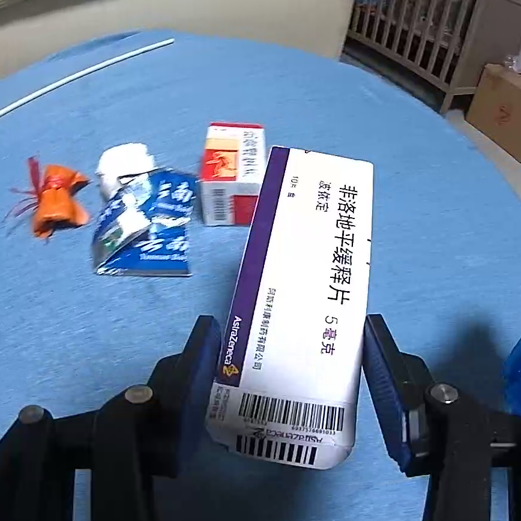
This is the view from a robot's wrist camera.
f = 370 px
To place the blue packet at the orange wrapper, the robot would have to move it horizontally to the left in the image.
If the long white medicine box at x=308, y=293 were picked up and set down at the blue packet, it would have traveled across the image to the left.
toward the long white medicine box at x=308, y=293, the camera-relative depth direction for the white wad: closer
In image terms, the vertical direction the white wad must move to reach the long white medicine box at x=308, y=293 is down.
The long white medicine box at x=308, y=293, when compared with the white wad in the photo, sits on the right.
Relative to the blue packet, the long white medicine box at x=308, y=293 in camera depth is closer.
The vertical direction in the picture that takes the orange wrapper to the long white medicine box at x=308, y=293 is down.
